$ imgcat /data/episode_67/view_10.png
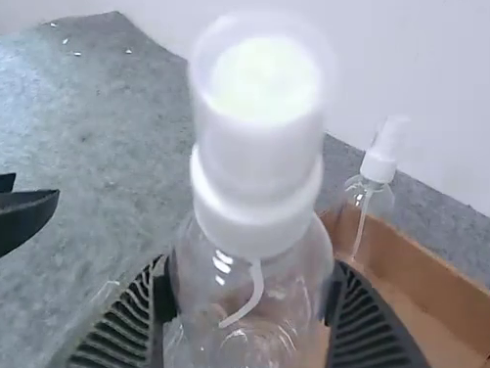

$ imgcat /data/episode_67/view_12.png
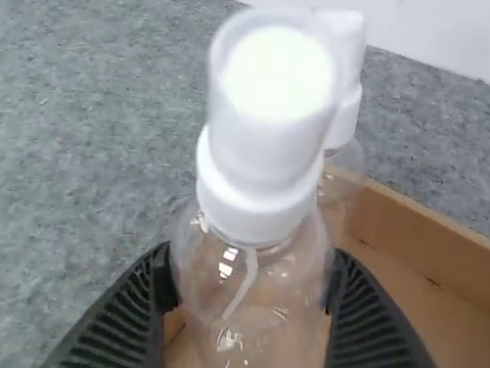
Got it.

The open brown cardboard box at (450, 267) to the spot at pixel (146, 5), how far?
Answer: The open brown cardboard box at (450, 267) and the spot at pixel (146, 5) sit about 0.310 meters from each other.
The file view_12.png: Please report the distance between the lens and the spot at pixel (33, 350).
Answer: The photo places the spot at pixel (33, 350) at a depth of 0.221 meters.
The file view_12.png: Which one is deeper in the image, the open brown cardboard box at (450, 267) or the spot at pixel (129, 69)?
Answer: Given the spot at pixel (129, 69) and the open brown cardboard box at (450, 267), the farther one from the lens is the spot at pixel (129, 69).
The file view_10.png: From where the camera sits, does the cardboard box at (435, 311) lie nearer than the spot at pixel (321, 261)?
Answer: No.
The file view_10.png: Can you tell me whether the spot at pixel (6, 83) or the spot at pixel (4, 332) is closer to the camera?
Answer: Of the spot at pixel (6, 83) and the spot at pixel (4, 332), the camera is closer to the spot at pixel (4, 332).
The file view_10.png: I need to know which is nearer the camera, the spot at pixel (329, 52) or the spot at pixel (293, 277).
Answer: In the comparison between the spot at pixel (329, 52) and the spot at pixel (293, 277), the closer to the camera is the spot at pixel (293, 277).
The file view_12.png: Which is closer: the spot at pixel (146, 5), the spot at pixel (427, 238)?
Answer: Of the spot at pixel (427, 238) and the spot at pixel (146, 5), the one nearer the lens is the spot at pixel (427, 238).
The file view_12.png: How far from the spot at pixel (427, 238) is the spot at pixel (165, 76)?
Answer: distance from the spot at pixel (165, 76) to the spot at pixel (427, 238) is roughly 0.216 meters
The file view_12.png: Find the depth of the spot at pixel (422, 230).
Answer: The depth at the spot at pixel (422, 230) is 0.201 meters.
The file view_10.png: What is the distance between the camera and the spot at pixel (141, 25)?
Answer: The distance between the lens and the spot at pixel (141, 25) is 0.691 meters.
